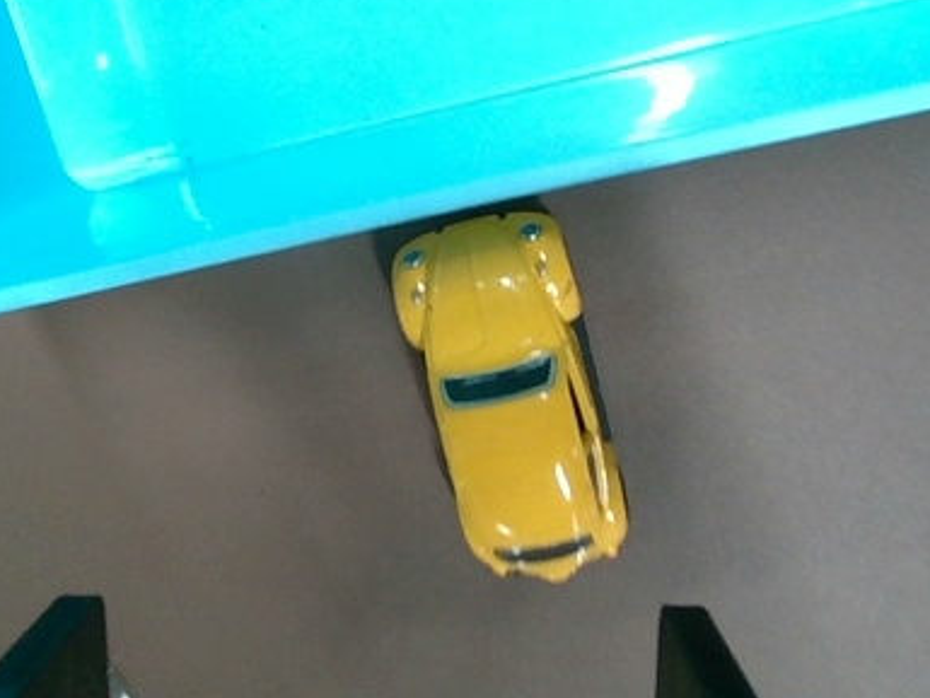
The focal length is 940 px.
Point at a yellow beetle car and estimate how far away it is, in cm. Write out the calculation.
Pixel: (486, 291)
Edge pixels: (435, 421), (595, 375)
Apparent size = √((595 − 435)² + (421 − 375)²) = 166 px
True size ≈ 4.4 cm
Depth = focal length × true size / apparent size = 940 × 4.4 / 166 = 24.9 cm
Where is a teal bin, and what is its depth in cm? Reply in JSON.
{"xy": [56, 3], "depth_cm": 25.0}
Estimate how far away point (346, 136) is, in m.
0.251
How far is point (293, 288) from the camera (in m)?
0.266
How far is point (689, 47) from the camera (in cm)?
23.6
